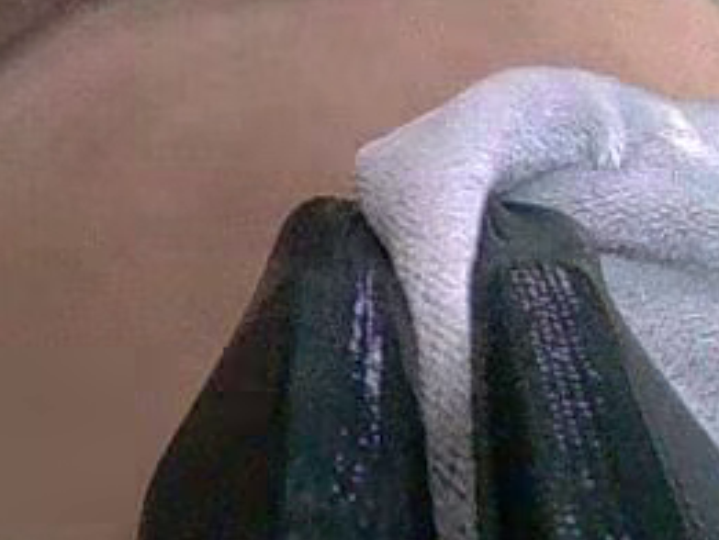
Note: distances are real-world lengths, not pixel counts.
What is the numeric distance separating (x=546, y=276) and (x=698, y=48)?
629mm

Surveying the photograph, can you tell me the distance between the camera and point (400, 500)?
0.065 m

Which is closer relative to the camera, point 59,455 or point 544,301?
point 544,301

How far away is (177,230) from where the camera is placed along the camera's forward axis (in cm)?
53.5

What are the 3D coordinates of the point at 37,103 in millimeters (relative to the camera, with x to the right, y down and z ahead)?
(-179, -92, 613)

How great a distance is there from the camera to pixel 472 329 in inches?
3.01

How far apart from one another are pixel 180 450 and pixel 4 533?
408 millimetres

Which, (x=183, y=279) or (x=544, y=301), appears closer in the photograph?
(x=544, y=301)

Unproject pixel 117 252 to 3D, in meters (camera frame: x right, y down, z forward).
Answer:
(-0.114, -0.009, 0.531)

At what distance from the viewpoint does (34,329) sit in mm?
507

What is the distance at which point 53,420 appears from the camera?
1.560 ft

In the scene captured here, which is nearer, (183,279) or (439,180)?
(439,180)

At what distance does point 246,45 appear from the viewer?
2.096 ft

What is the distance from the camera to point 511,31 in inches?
25.52

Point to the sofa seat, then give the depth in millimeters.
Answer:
(37, 293), 520 millimeters

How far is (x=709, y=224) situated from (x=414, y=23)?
22.14 inches

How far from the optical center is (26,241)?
542 millimetres
